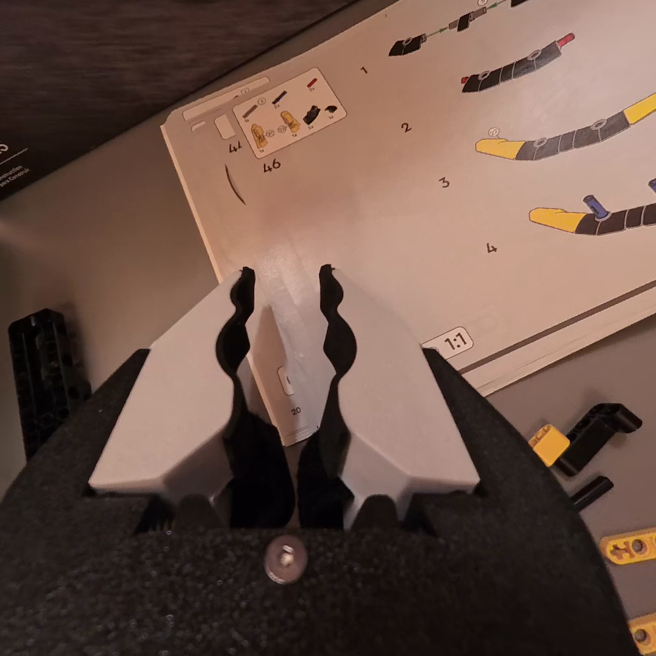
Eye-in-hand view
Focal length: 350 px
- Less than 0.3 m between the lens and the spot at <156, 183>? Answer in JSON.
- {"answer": true}
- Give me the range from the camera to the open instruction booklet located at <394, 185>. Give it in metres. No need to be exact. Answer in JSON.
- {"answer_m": 0.18}
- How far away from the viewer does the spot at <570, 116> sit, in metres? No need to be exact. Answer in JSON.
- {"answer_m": 0.16}
